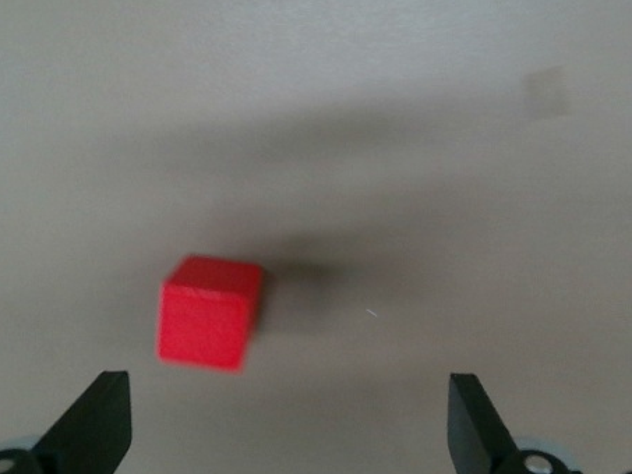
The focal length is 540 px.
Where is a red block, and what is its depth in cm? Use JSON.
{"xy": [211, 294], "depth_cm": 31.2}
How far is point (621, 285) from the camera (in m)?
0.35
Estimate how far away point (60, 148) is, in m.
0.34
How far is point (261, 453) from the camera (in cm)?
39.0
